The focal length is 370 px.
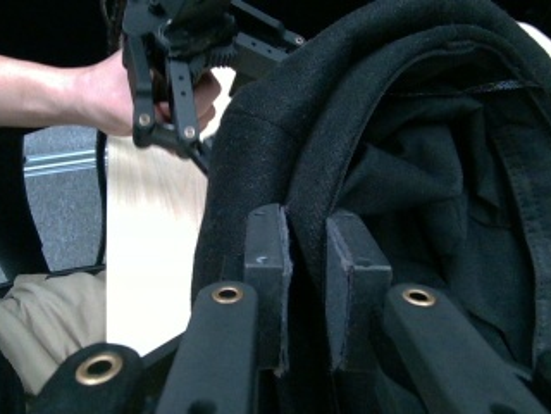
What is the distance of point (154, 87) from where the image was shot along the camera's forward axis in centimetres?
20.7

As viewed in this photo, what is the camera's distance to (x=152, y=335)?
26.6 centimetres

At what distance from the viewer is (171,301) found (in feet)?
0.925

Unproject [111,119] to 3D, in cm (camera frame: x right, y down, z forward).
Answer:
(-12.3, -6.5, 27.4)

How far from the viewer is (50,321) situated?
36.9 centimetres

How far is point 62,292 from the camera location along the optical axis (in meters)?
0.391

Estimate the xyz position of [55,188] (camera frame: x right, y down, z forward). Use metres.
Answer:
(-0.682, -0.056, 1.131)

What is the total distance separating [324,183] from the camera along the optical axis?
9.5 centimetres

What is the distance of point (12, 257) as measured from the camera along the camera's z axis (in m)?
0.511

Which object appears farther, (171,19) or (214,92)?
(214,92)

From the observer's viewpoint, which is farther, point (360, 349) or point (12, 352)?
point (12, 352)

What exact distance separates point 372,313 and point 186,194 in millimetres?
287

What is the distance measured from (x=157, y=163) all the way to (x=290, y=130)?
0.288 m

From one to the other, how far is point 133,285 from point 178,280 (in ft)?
0.114

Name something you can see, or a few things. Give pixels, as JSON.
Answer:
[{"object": "black fabric", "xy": [433, 173]}]

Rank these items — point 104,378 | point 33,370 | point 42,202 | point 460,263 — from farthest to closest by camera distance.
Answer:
1. point 42,202
2. point 33,370
3. point 460,263
4. point 104,378

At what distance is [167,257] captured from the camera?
0.303 metres

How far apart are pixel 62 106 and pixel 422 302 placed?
0.305m
